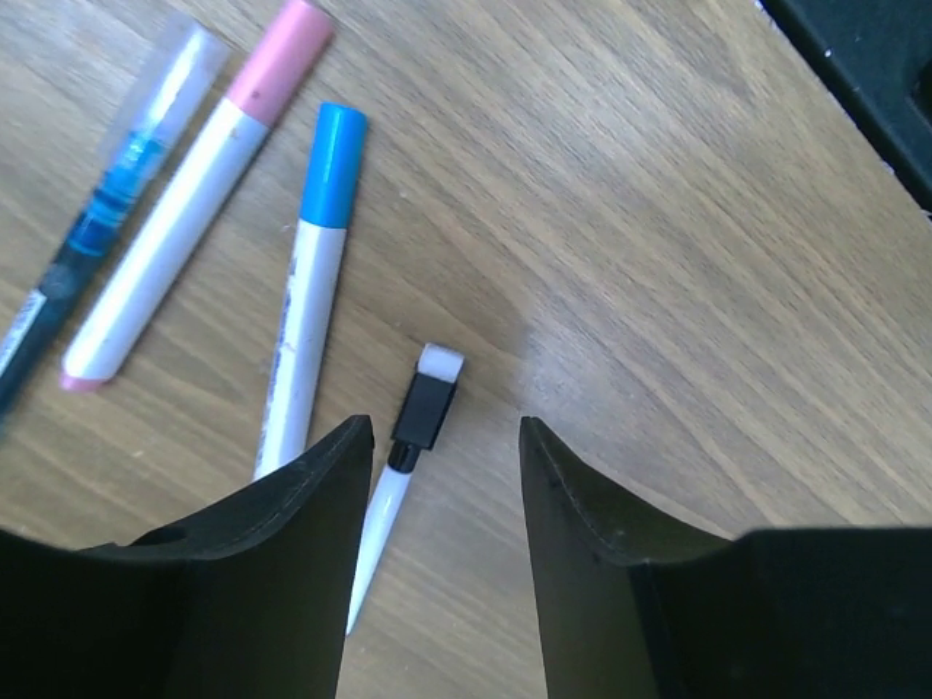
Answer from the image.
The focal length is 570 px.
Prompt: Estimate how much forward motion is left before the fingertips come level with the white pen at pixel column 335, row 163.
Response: 5.0 centimetres

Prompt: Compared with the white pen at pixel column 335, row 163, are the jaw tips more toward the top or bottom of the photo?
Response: bottom

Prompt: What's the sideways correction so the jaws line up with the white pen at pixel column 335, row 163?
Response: left: 2.8 centimetres

